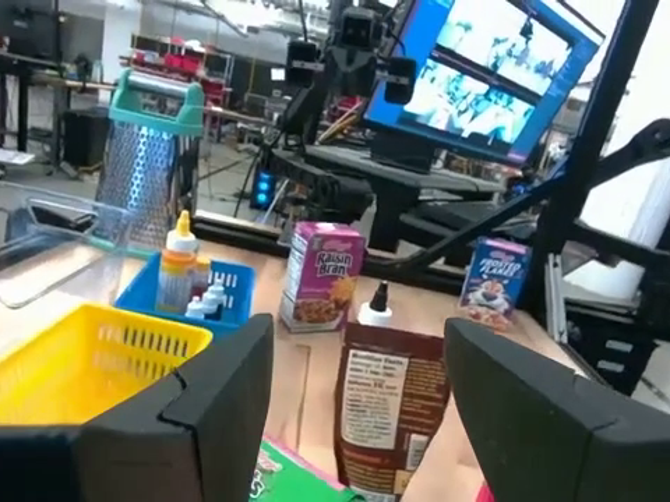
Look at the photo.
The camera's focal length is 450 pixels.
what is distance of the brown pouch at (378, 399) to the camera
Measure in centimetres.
Looks like 29.7 centimetres.
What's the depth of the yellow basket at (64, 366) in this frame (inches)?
Somewhere near 13.2 inches.
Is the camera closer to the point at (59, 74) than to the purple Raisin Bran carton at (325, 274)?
nope
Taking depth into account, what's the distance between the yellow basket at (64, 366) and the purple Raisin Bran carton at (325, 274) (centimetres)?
About 28.3 centimetres, straight-line.
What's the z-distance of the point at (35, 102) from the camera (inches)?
About 135.0 inches from the camera.
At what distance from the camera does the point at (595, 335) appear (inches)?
Estimated at 34.4 inches.
